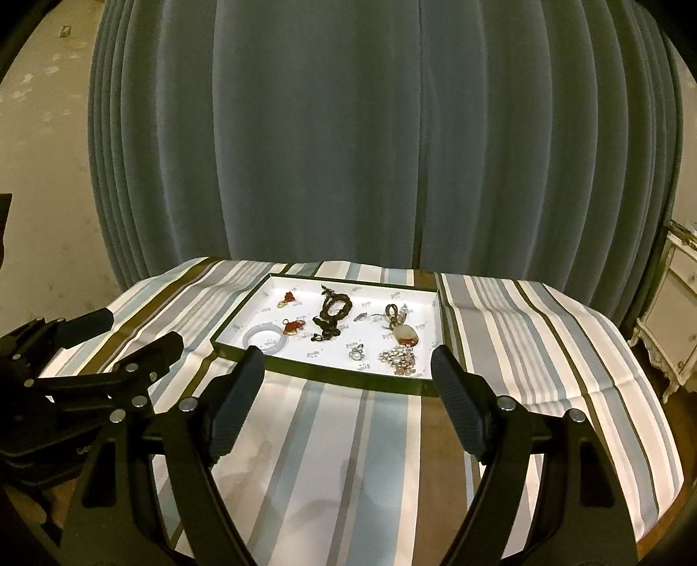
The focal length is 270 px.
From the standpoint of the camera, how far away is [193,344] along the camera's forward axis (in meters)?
0.384

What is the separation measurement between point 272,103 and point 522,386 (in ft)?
2.948

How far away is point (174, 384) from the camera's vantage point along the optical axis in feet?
1.009

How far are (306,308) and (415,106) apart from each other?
59.7 centimetres

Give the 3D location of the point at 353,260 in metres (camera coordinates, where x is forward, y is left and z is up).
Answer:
(0.874, -0.015, 0.072)

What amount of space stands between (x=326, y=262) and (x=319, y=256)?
0.839ft

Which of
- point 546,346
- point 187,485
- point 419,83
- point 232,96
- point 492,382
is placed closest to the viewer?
point 187,485

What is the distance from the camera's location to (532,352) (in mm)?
350

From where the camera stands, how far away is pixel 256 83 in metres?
0.611

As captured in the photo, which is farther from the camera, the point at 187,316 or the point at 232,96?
the point at 232,96

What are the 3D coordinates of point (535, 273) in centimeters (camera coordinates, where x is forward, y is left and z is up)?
(82.4, -69.5, 3.5)

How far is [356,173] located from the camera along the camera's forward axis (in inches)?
28.64

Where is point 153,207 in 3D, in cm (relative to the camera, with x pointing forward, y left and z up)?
(81.9, 77.3, 29.8)

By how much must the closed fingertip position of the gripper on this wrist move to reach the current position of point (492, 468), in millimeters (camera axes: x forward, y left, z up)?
(-81, -35, -10)

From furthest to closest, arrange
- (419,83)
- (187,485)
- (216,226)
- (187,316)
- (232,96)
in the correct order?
(216,226) > (232,96) > (419,83) > (187,316) > (187,485)

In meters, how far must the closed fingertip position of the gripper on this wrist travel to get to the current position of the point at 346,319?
0.318

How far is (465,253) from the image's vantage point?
812mm

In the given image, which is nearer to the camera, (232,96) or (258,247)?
(232,96)

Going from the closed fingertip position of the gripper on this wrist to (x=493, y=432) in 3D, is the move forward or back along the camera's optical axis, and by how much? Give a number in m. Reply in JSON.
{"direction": "back", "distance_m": 0.067}

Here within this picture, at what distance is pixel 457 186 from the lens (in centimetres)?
70.4

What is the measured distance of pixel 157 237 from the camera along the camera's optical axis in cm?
87.8

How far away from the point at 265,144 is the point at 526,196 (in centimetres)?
84.1

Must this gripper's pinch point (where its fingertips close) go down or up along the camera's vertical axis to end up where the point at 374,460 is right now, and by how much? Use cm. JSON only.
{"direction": "down", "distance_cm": 15.0}

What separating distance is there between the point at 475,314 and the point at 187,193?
98.4 cm

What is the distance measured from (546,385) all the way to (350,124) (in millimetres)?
751

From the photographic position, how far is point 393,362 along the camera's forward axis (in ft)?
1.148

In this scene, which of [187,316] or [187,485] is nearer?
[187,485]
